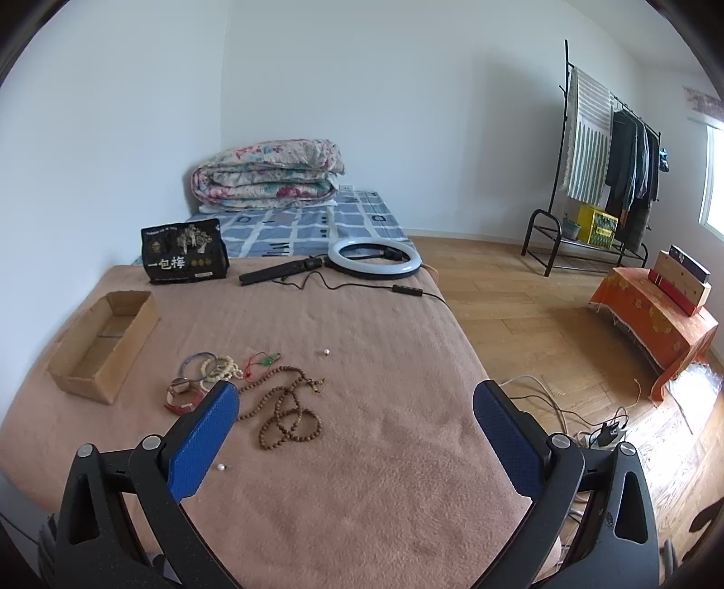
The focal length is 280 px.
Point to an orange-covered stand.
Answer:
(652, 322)

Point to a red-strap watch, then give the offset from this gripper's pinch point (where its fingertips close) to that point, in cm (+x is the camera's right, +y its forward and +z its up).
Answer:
(181, 394), offset (-26.4, 21.5, -10.5)

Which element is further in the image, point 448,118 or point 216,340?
point 448,118

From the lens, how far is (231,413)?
0.100 meters

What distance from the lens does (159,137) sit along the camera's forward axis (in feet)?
2.550

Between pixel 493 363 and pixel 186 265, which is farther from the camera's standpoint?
pixel 493 363

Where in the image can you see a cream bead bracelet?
[224, 367]

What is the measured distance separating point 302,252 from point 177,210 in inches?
29.89

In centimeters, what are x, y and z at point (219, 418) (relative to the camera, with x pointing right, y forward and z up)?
(-5.2, 9.0, -4.4)

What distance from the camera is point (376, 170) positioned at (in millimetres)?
1595

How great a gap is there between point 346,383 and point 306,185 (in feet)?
3.474

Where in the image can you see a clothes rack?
(557,167)

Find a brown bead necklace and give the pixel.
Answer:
(290, 412)

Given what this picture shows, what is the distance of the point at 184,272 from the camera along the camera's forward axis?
0.599 m

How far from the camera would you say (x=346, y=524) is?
0.225m

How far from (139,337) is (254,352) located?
9.38 inches

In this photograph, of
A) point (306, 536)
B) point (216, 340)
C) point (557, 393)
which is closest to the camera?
point (306, 536)

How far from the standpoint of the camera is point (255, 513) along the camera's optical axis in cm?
22.4

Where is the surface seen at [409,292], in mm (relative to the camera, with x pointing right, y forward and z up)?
(118, 610, 20)

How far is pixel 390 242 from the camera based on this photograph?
0.832 metres

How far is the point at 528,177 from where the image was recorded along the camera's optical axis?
1623 millimetres

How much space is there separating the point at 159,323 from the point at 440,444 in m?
0.561
